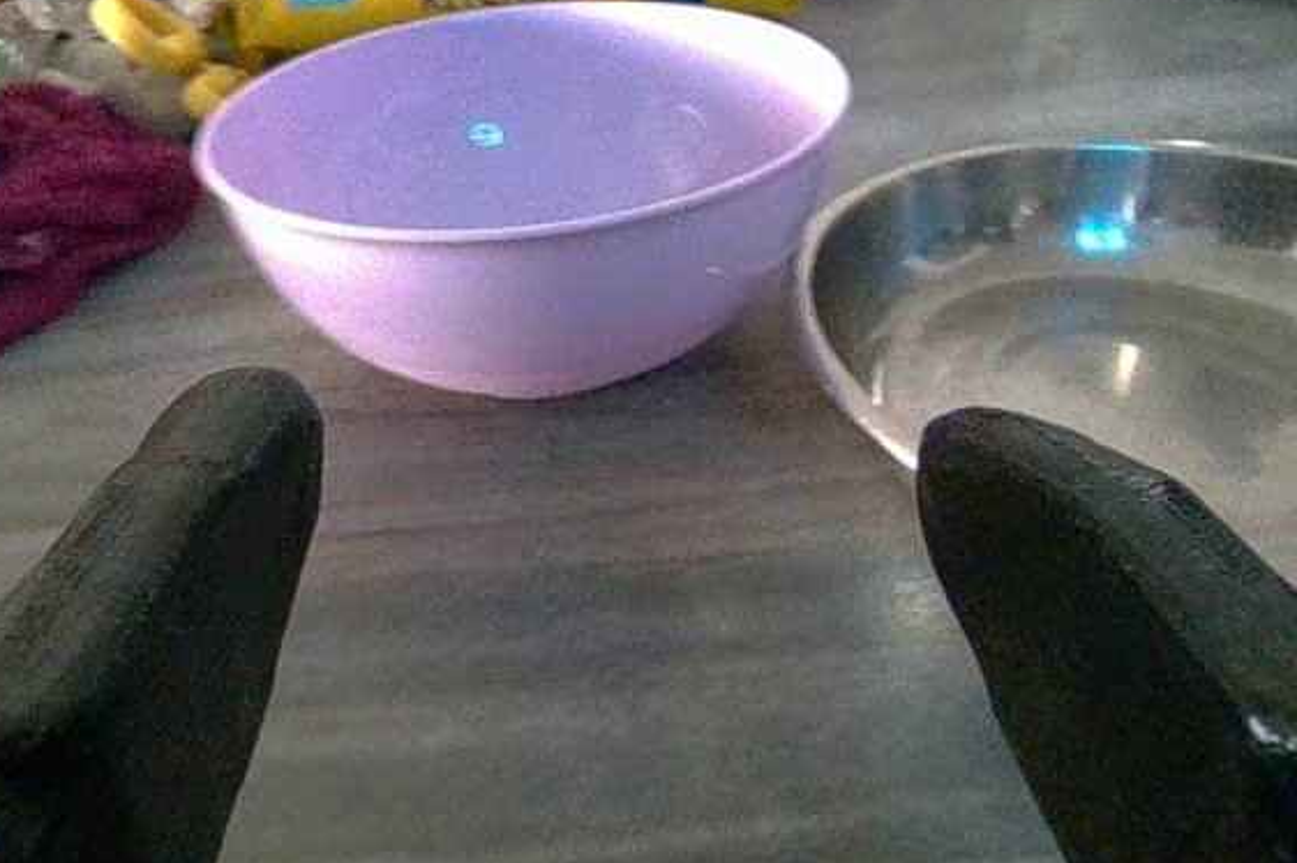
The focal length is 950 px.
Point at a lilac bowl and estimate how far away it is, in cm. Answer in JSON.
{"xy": [508, 199], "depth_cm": 25.2}
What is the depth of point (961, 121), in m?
0.333
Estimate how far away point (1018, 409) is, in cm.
19.7
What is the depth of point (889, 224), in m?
0.226
